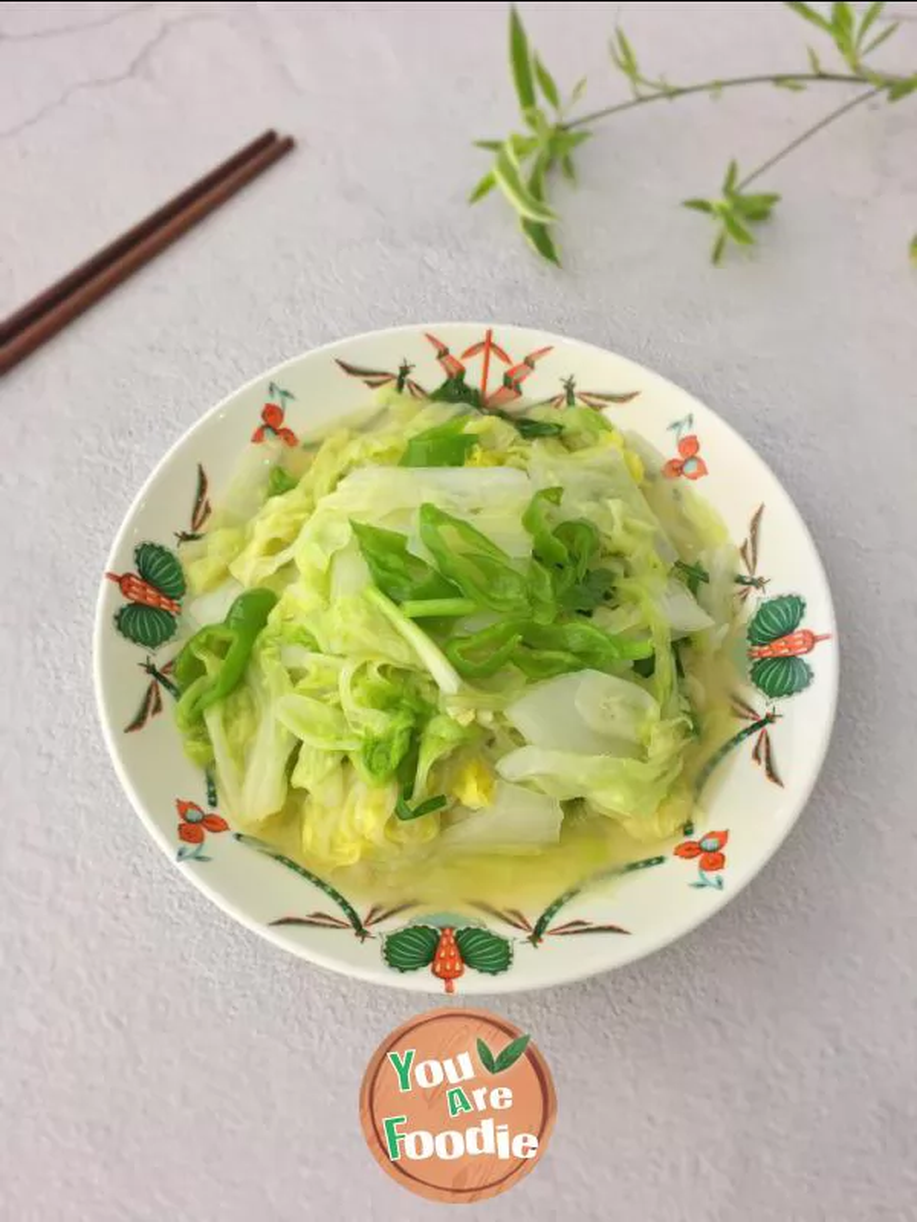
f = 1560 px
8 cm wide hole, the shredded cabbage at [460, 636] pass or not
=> No
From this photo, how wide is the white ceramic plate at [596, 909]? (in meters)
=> 0.217 m
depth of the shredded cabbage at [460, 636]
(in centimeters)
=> 45.6 cm
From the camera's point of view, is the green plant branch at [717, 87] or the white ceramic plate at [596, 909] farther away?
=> The green plant branch
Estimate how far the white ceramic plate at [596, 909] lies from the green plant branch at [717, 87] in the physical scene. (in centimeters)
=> 37.4 cm
